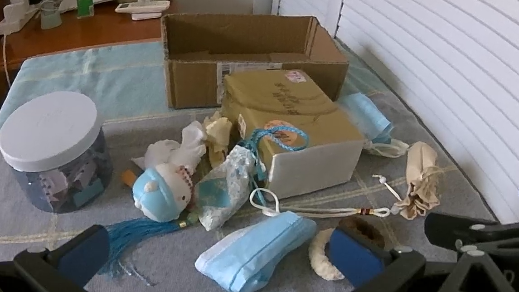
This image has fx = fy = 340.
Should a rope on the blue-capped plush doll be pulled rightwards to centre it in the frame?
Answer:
yes
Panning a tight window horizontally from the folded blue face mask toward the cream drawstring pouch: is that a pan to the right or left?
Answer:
right
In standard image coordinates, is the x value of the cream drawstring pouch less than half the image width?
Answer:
no
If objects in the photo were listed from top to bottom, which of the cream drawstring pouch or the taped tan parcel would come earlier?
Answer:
the taped tan parcel
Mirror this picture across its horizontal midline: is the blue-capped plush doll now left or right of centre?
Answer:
left
